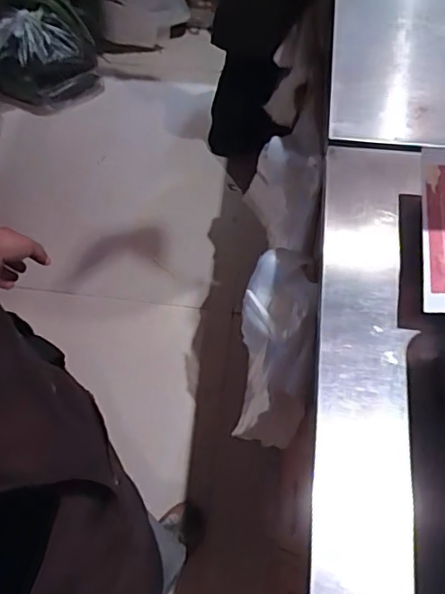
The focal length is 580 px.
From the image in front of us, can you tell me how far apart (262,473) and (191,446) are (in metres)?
0.20

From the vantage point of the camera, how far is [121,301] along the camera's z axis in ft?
5.02

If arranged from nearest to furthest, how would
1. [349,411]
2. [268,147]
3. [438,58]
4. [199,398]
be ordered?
[349,411] → [438,58] → [268,147] → [199,398]

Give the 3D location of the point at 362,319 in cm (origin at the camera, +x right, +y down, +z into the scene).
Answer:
(16.1, 2.6, 66.5)

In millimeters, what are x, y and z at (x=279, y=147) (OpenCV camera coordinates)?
(100, -264, 1018)

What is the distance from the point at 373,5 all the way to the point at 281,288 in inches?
17.29

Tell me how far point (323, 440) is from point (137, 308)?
38.12 inches

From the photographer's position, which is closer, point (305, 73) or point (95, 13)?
point (305, 73)

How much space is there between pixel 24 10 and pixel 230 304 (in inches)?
39.32

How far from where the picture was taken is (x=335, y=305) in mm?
676

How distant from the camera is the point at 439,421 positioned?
0.62 metres

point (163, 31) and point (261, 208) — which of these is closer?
point (261, 208)

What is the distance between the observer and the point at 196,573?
1252mm

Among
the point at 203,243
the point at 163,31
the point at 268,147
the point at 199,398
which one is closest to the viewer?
the point at 268,147

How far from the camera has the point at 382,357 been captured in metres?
0.64

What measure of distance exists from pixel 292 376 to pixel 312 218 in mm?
273

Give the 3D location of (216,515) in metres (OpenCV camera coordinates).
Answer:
(-0.014, 0.481, 1.294)

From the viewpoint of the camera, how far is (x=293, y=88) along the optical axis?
1219 mm

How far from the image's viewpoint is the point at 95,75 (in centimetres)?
175.0

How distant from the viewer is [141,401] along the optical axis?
1466mm

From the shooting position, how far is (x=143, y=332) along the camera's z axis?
59.53 inches

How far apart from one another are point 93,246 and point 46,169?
281 millimetres

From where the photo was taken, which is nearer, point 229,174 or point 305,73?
point 305,73
